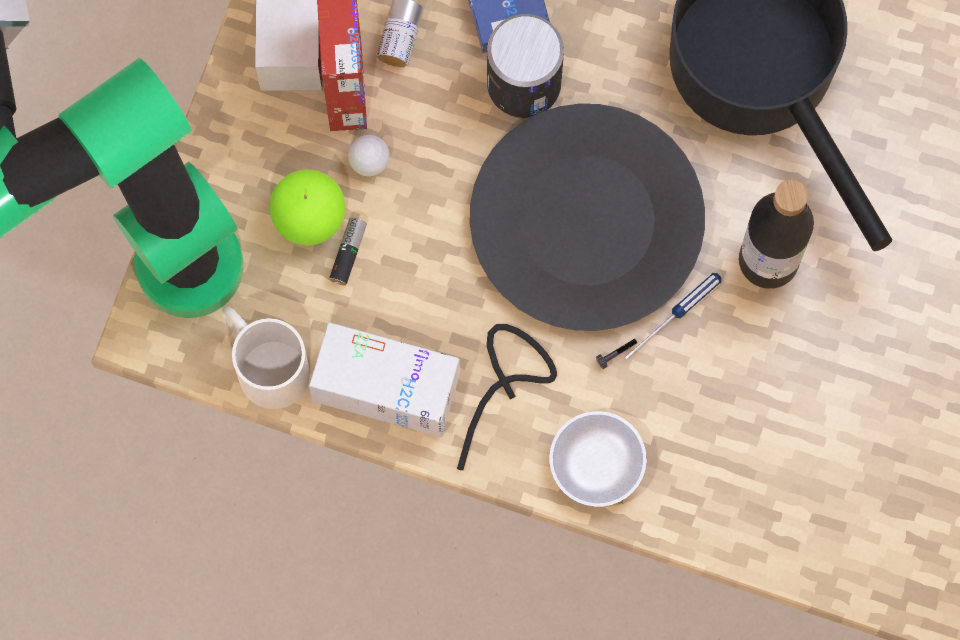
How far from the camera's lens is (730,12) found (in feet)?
10.639

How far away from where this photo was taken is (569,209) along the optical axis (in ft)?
10.482

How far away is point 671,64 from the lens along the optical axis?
3.217 metres

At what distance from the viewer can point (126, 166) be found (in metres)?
2.809

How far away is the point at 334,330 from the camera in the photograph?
3.096 m

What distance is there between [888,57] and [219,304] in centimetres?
71.0

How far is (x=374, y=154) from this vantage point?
317.1 cm

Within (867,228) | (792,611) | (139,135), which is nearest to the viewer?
(139,135)

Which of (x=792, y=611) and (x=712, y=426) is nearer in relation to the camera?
(x=712, y=426)

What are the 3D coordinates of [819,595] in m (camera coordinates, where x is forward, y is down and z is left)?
(3.110, 0.264, -0.325)

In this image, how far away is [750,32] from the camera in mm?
3238

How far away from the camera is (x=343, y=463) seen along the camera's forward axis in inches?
155.57

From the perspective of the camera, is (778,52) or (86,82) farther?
(86,82)

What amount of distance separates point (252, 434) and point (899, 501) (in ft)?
3.524

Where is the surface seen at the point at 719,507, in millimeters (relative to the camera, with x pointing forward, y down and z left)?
(3130, 181, -231)

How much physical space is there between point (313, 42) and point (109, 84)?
0.387 meters

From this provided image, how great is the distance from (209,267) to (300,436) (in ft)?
0.626
